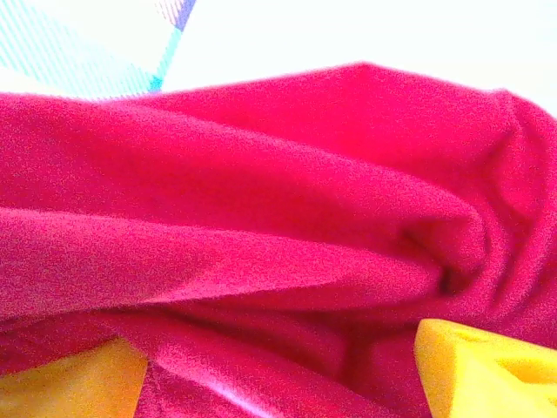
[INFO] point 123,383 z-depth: 8 centimetres
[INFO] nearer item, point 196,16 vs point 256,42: point 256,42
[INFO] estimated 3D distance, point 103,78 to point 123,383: 55 centimetres
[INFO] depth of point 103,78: 52 centimetres
